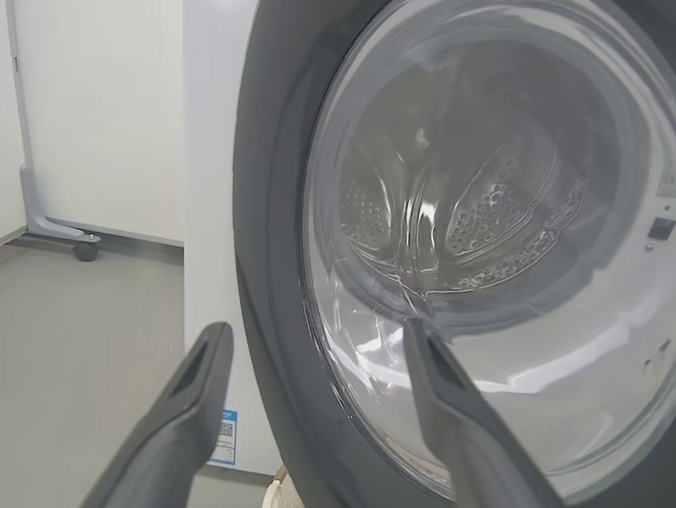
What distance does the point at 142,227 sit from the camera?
891 millimetres

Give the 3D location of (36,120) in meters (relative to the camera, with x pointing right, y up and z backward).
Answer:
(-0.594, 0.264, -0.820)

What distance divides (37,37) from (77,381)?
0.632 meters

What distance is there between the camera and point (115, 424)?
0.553 metres

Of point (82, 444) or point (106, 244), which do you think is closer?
point (82, 444)

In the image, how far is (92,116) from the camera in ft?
2.662

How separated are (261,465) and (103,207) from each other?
64.8cm

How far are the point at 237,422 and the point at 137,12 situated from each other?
70.1 centimetres

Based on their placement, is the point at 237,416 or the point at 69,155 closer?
the point at 237,416

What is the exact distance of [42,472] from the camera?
1.564 feet

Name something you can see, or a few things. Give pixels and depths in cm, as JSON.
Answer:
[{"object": "castor", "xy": [82, 246], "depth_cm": 88.2}]

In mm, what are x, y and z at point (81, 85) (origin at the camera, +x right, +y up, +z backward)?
(-481, 318, -791)

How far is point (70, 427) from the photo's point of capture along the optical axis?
537mm

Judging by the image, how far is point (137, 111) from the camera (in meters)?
0.801

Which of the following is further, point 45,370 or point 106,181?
point 106,181

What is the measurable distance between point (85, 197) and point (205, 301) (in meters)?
0.625

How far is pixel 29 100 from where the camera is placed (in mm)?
807

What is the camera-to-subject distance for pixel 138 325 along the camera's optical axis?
740 mm
